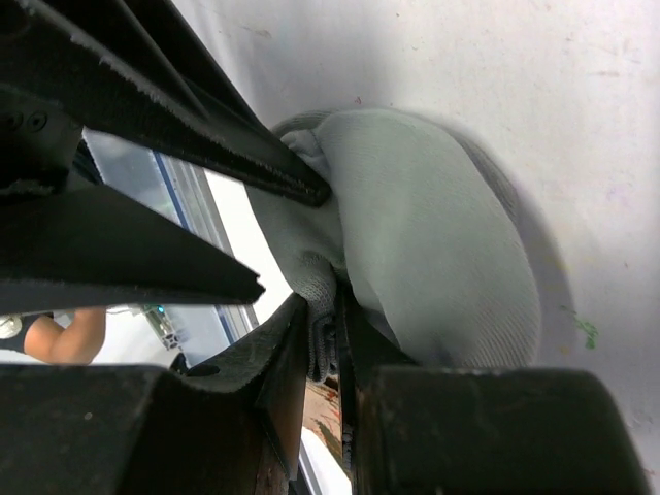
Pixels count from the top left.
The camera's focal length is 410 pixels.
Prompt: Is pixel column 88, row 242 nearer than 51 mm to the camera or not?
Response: no

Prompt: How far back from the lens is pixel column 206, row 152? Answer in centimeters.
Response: The depth is 9.3 cm.

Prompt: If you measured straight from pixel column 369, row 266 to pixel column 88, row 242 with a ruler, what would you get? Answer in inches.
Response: About 3.0 in.

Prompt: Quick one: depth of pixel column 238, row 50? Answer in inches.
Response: That's 6.0 in.

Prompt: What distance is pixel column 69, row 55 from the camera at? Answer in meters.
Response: It's 0.072 m away.

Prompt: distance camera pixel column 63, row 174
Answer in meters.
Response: Depth: 0.132 m.

